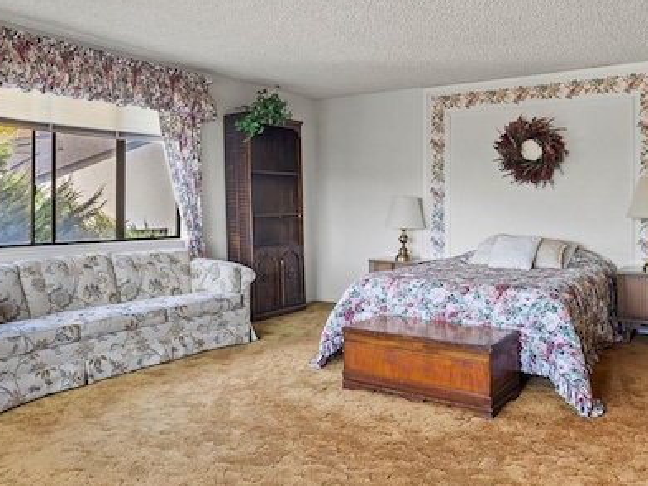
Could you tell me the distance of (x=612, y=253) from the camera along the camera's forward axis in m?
4.91

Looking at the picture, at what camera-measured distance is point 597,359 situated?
395 centimetres

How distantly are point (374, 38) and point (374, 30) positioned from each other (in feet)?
0.68

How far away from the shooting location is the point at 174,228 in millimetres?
5560

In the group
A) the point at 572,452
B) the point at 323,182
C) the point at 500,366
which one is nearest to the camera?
the point at 572,452

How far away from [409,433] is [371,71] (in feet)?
11.4

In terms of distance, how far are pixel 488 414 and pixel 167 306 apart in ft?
7.92

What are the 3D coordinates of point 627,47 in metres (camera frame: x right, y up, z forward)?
(2.34, 1.51, 4.24)

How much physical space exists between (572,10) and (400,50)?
1435 mm

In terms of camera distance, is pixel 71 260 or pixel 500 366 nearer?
pixel 500 366

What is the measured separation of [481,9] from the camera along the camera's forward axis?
3.51m

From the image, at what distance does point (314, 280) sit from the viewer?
6.96m

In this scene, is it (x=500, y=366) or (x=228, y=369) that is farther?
(x=228, y=369)

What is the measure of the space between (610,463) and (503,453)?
1.52 feet

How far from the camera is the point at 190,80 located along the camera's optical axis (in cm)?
527

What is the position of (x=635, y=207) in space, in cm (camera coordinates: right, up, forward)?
(244, 28, 434)

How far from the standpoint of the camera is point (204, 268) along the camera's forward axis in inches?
198

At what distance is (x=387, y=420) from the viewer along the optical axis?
311 centimetres

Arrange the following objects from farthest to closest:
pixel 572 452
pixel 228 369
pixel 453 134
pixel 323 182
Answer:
1. pixel 323 182
2. pixel 453 134
3. pixel 228 369
4. pixel 572 452

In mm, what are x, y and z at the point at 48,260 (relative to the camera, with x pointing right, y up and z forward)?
(-1884, -113, 4376)

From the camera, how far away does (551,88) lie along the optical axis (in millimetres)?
5160

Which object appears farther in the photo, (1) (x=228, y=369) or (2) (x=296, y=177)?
(2) (x=296, y=177)

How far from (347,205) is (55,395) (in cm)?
377
